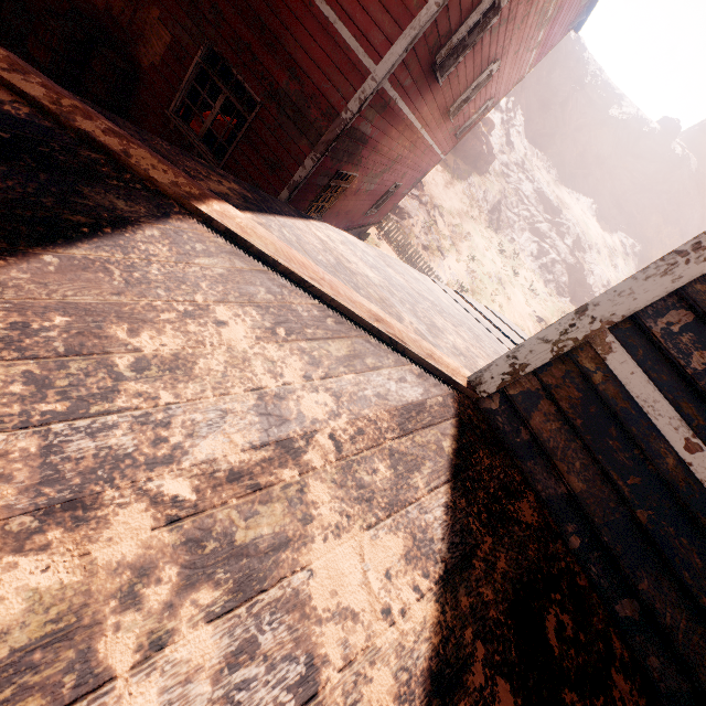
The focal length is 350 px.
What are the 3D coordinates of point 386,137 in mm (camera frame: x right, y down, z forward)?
(769, -4930, 8070)

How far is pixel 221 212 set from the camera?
1.92m

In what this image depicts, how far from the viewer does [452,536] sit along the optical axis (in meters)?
1.60

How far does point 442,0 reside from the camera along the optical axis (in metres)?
4.97

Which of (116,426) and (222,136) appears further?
(222,136)

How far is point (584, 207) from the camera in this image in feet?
150

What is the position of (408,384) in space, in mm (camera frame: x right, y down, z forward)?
(325, 183, 2059)

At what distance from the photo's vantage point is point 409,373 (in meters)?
2.12

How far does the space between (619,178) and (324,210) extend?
199 ft

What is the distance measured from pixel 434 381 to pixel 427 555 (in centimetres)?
102

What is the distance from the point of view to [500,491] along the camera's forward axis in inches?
76.9

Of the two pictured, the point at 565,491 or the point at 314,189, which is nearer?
the point at 565,491

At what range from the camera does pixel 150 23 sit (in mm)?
6273

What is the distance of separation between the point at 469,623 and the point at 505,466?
94cm

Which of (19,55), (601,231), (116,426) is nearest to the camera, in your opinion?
(116,426)

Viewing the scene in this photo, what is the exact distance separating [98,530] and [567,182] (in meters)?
58.8

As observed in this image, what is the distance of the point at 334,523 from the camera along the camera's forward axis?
134 centimetres

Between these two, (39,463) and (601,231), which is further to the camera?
(601,231)

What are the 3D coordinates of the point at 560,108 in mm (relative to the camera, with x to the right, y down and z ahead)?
(27428, -32230, 46562)

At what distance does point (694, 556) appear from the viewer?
1.71m

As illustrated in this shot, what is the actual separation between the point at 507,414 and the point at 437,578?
1.16 metres

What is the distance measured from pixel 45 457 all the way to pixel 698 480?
8.73ft

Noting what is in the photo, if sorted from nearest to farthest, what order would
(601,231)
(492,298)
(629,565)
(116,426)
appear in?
(116,426) < (629,565) < (492,298) < (601,231)
